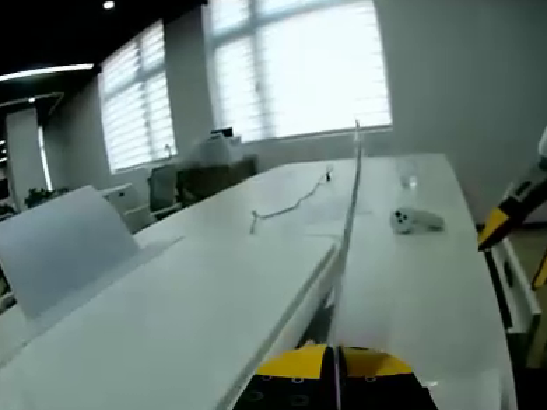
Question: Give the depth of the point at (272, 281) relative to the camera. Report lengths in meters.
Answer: Close to 0.273 meters.

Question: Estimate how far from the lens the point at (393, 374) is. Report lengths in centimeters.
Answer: It's 7.5 centimeters away.

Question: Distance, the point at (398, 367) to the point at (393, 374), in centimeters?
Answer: It's about 0.5 centimeters.

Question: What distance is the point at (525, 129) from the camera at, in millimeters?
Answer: That's 1649 millimeters.

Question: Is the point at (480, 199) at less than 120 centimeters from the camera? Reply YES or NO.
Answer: NO.

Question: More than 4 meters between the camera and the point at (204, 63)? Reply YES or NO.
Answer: NO.

